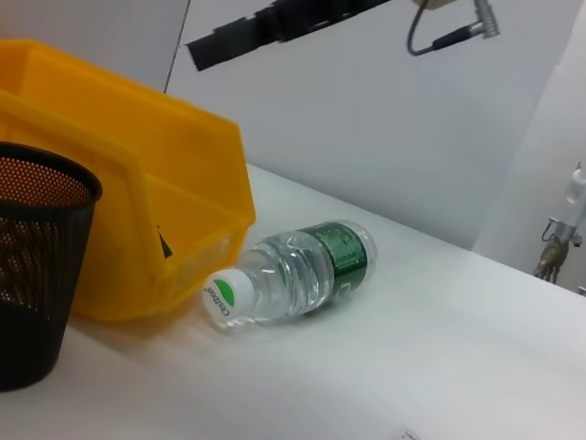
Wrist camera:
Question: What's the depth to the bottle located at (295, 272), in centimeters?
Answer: 51.6

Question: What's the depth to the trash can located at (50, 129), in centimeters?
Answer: 41.8

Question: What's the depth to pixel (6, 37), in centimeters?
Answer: 55.4

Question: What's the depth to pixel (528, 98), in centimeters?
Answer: 81.2

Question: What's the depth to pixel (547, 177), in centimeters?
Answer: 250.1

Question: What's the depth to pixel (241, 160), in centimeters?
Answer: 53.3

